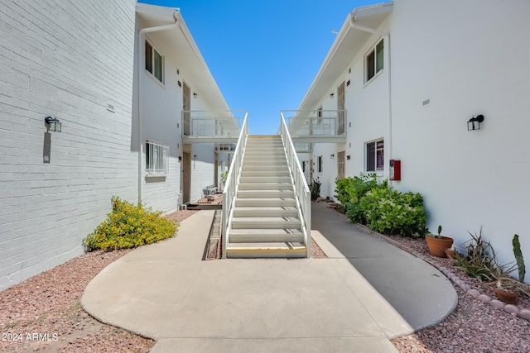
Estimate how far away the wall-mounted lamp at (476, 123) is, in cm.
383.2
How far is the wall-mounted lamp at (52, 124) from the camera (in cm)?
368.2
